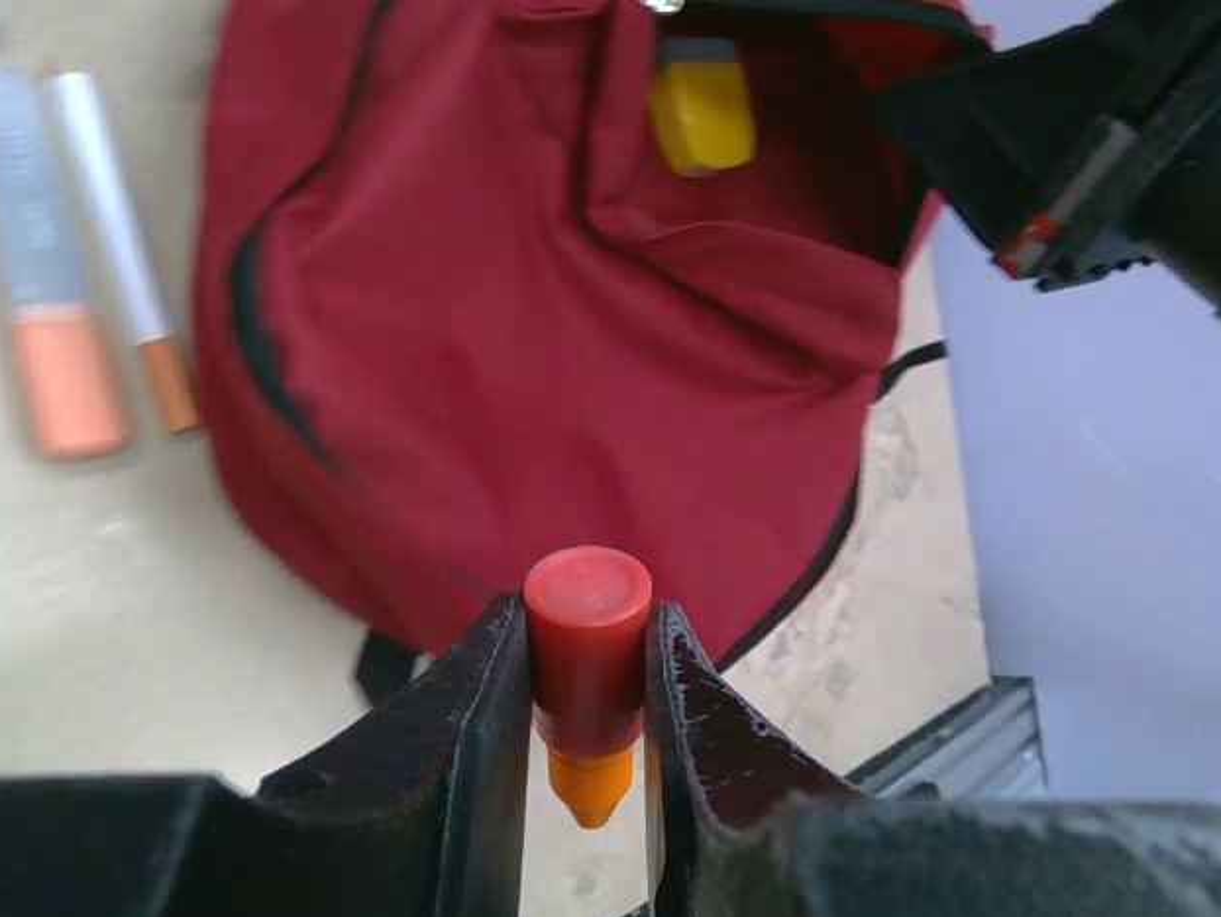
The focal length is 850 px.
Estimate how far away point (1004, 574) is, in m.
0.742
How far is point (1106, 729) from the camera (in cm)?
70.1
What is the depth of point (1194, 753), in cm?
65.4
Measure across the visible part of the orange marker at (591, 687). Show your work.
Actual span ≈ 1.3 cm
Opposite edges: (534, 687), (642, 687)
Span in pixels = 642 - 534 = 108 px
